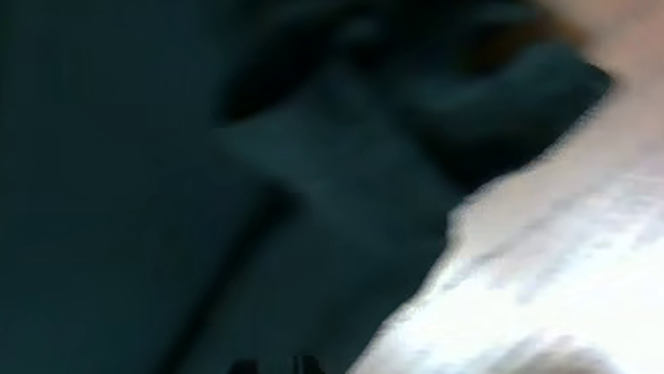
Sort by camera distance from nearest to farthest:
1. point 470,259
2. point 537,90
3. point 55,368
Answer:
point 537,90
point 470,259
point 55,368

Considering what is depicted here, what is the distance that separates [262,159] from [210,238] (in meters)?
0.04

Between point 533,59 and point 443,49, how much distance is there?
23 millimetres

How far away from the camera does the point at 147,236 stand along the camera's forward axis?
0.22 meters

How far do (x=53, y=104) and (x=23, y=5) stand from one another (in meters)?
0.03

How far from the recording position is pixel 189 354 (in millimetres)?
230

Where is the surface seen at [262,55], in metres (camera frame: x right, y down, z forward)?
(-0.021, -0.039, 0.192)

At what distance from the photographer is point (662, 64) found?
0.575 ft

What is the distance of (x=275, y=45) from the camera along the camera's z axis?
0.623 ft

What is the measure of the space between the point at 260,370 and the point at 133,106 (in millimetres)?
99

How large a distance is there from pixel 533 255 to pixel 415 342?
0.05 metres

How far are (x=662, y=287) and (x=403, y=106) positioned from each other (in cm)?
8.8

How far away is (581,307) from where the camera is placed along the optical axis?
0.654 feet

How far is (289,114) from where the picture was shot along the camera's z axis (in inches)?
7.50

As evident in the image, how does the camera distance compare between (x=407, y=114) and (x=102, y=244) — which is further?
(x=102, y=244)

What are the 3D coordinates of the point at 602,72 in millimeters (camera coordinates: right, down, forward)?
(70, -30, 178)

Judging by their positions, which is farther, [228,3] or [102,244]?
[102,244]

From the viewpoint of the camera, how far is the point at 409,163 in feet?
0.63

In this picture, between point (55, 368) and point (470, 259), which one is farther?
point (55, 368)

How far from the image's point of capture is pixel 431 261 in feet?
0.67

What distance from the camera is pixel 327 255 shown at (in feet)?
0.68

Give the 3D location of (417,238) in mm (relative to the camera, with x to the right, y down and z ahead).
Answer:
(25, 15, 200)

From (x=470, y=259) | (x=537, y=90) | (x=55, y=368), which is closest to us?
(x=537, y=90)
